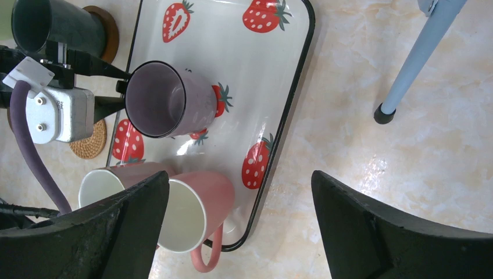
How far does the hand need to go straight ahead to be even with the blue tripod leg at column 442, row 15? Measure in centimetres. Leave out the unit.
6.8
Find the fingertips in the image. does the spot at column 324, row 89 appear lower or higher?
higher
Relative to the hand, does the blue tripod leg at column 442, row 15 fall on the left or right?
right
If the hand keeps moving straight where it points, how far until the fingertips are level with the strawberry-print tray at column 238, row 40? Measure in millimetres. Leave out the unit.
243
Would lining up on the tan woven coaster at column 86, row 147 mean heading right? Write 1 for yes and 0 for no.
0
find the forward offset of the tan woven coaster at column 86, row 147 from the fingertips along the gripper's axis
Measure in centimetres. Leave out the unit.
20.2
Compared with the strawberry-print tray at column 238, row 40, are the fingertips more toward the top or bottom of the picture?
bottom
